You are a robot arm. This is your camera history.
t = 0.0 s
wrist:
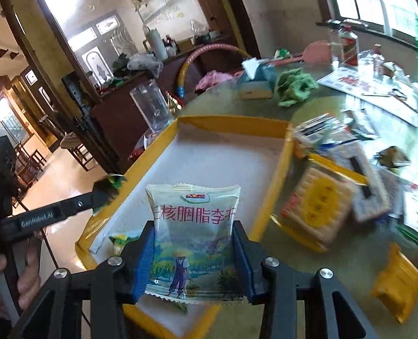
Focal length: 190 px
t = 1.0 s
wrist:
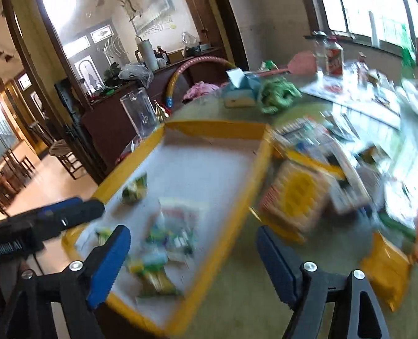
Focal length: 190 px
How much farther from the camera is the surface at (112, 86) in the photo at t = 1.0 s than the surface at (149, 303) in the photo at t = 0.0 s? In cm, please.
99.1
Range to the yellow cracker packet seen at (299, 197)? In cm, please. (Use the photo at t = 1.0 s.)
19.9
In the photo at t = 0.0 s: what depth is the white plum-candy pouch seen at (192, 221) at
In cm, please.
10.5
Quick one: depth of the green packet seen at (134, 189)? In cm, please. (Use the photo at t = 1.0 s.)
28.1
